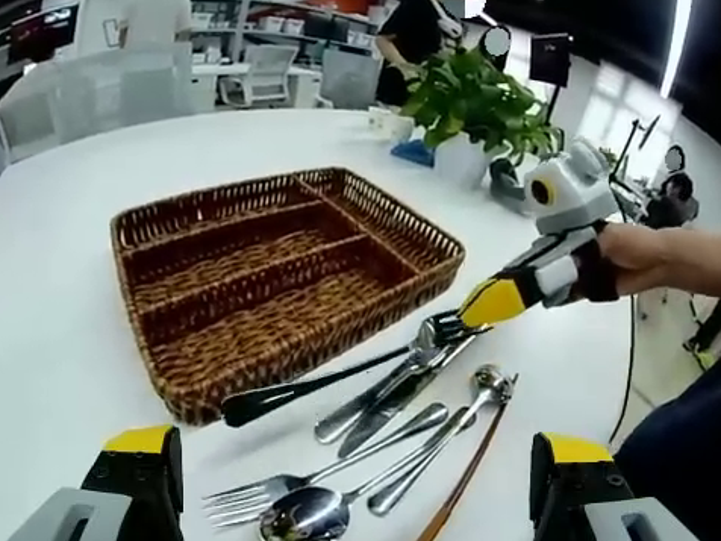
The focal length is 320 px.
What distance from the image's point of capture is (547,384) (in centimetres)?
29.6

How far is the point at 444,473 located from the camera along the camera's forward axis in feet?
0.670

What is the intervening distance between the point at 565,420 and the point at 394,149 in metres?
0.713

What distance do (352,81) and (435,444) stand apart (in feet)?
7.053

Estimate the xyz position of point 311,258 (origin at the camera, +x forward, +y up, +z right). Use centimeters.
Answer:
(30.8, 1.2, -4.8)

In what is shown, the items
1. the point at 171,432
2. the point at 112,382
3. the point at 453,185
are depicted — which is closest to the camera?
the point at 171,432

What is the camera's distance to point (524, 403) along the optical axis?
27.0 cm

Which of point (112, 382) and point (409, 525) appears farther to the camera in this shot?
point (112, 382)

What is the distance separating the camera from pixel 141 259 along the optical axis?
0.842ft

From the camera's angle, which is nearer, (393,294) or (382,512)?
(382,512)

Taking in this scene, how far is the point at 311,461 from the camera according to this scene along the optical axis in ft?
0.640

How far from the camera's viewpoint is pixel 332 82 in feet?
5.841

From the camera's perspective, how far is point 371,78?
1.931m

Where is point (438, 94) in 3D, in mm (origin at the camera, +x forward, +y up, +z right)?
(617, 390, 172)

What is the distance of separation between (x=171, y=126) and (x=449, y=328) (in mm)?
868

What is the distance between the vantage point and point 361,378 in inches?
10.34

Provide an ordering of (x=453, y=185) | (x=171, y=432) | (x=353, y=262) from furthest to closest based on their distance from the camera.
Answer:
(x=453, y=185), (x=353, y=262), (x=171, y=432)

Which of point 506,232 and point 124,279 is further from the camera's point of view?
point 506,232

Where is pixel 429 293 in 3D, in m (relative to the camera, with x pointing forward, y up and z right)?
(0.346, -0.025, 0.076)

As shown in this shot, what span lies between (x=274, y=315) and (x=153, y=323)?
11.2 centimetres

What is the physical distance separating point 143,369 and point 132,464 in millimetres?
193

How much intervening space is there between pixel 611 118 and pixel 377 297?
535.1 centimetres

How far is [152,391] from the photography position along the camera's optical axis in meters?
0.199
